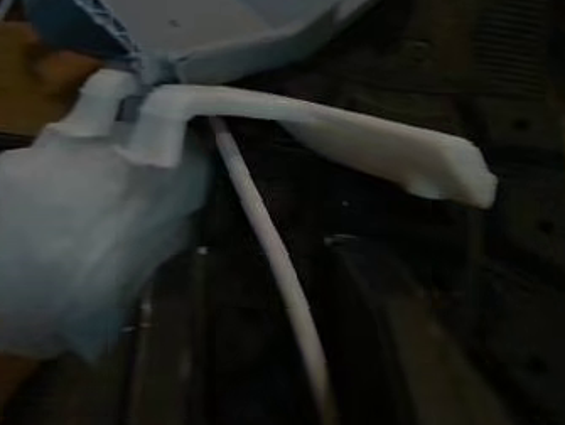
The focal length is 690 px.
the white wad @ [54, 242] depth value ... 8.8 centimetres
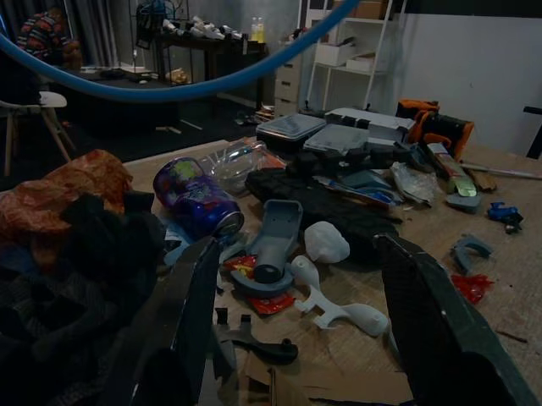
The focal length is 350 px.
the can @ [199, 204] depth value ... 38.6 centimetres
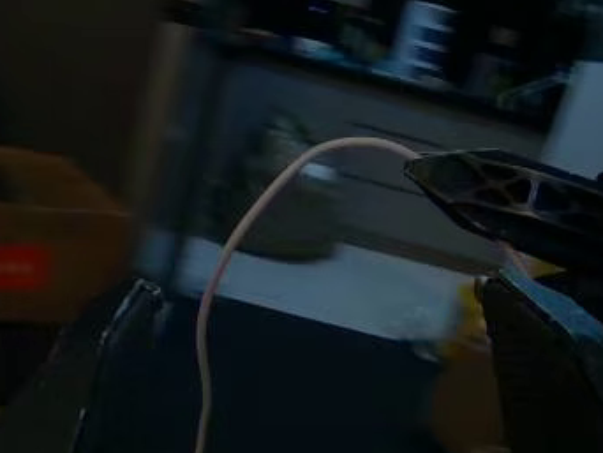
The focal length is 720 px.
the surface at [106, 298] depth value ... 9.8 centimetres
